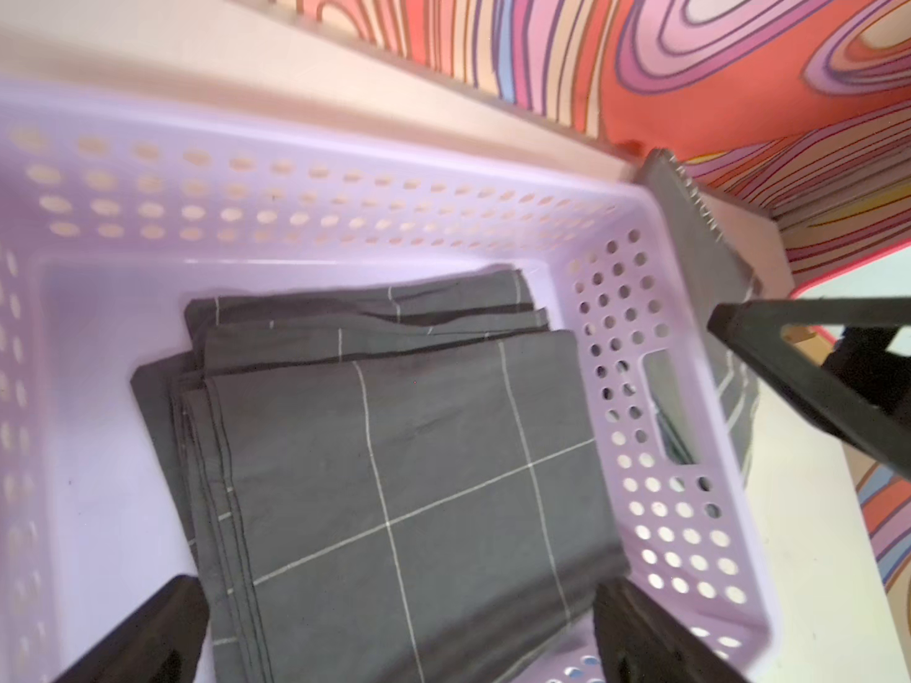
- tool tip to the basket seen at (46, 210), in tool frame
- Go 12.4 cm to the left, 6.8 cm up and 9.3 cm forward.
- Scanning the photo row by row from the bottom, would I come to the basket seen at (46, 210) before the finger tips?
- No.
